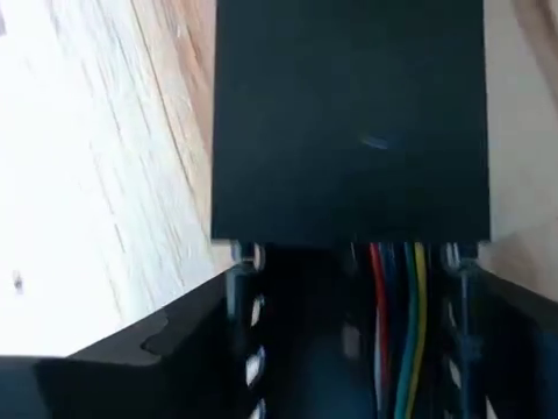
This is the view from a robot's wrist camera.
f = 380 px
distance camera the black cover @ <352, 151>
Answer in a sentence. The black cover is at a depth of 72 millimeters.
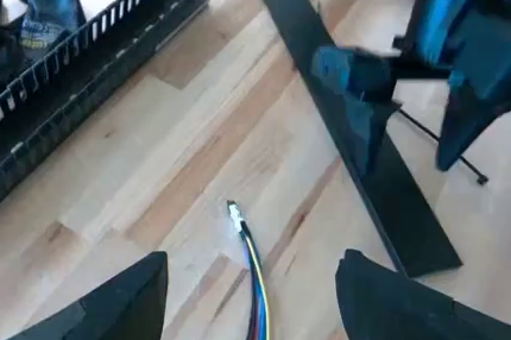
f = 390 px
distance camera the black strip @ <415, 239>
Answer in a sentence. The black strip @ <415, 239> is at a depth of 328 millimeters.
